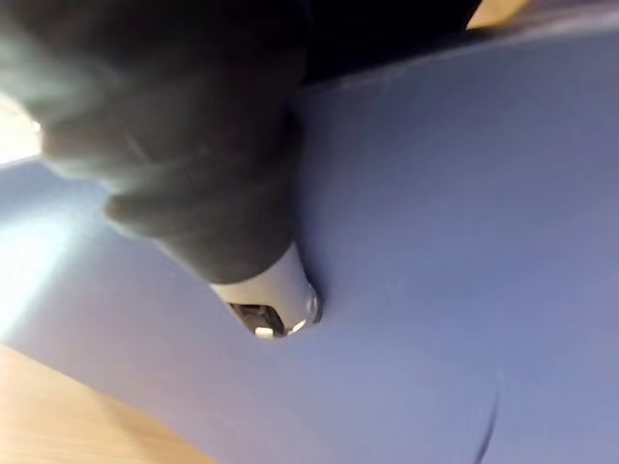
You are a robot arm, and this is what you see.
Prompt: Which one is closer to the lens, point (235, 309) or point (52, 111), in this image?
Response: Point (52, 111).

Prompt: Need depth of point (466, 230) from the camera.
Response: 7.0 cm.

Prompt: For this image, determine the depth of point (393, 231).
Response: 7.8 cm.

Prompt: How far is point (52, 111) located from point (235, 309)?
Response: 7.1 cm.

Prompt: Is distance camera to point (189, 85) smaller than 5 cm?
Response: No.

